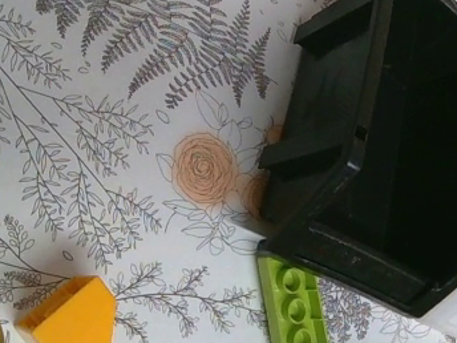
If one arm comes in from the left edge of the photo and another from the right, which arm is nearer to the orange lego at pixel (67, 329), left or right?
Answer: Left.
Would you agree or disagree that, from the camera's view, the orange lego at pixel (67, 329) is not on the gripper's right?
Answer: Agree.
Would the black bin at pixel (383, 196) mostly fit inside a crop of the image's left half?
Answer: No.
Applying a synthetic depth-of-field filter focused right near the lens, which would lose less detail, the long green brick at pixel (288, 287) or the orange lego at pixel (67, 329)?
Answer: The orange lego.
